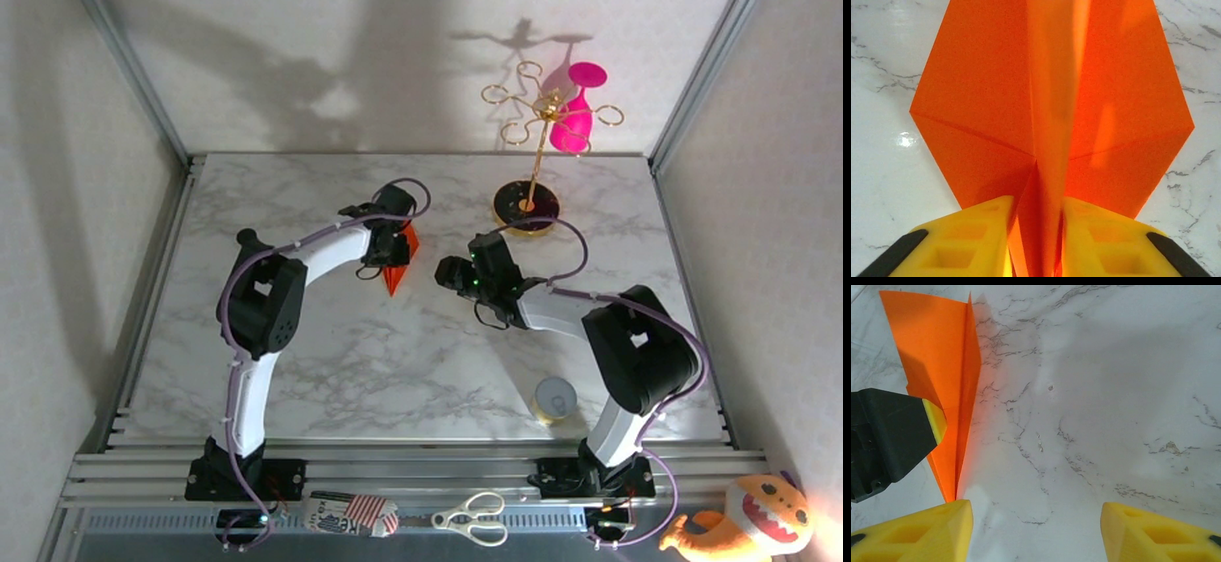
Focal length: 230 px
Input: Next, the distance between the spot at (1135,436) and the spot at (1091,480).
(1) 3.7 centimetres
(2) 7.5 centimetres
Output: (1) 3.7 centimetres
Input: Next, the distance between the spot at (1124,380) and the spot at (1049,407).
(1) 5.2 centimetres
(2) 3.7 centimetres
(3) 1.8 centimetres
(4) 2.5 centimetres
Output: (1) 5.2 centimetres
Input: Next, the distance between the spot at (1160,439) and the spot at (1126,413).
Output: 2.3 centimetres
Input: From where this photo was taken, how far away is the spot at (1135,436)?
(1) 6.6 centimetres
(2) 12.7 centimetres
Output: (2) 12.7 centimetres
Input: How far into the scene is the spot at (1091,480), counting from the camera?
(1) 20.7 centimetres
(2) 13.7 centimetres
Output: (2) 13.7 centimetres
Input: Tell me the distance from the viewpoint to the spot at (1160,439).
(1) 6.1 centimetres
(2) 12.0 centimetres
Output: (2) 12.0 centimetres
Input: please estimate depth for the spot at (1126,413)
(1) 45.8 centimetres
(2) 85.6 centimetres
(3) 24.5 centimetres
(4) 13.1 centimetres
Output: (4) 13.1 centimetres
